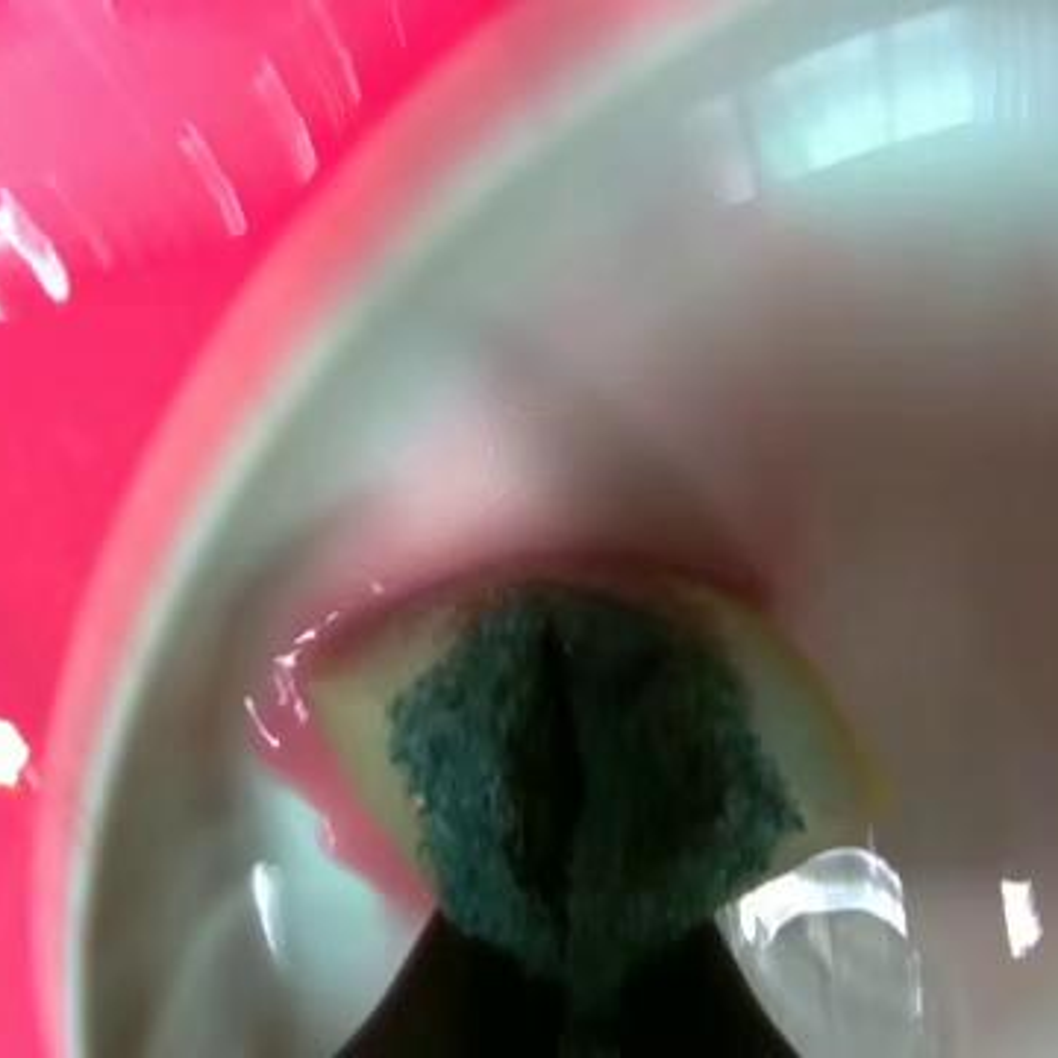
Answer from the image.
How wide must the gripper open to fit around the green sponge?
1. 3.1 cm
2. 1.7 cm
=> 1.
